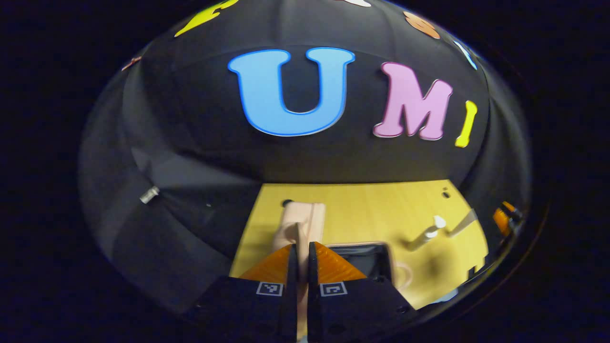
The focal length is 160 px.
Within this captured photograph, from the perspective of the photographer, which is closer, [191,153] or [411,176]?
[191,153]

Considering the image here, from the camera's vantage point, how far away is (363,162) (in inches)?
23.12

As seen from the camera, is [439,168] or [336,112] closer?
[336,112]

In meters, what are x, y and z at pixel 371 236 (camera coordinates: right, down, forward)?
(0.227, 0.249, 0.480)

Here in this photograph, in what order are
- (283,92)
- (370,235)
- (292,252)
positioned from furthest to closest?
(370,235), (283,92), (292,252)

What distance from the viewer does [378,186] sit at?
2.297ft

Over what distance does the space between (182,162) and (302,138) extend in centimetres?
50.8

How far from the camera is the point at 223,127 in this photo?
0.435 m

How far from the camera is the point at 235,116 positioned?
0.409 m

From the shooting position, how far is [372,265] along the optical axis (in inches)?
14.41

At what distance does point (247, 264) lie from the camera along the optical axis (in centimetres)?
38.9

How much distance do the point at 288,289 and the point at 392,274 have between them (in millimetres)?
412

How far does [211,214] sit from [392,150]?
0.857m

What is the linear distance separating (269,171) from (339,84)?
449 mm

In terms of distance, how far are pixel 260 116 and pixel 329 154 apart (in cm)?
28.4

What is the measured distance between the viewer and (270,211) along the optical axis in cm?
59.2

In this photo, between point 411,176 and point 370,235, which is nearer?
point 370,235

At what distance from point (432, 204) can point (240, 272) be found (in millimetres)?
879

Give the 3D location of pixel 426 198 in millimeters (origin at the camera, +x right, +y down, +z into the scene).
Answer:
(604, 137, 606)

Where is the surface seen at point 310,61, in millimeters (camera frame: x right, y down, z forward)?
(4, -340, 299)

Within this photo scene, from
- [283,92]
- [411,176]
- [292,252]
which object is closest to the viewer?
[292,252]

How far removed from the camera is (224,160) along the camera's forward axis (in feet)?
1.806

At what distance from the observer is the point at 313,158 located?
56.9 cm
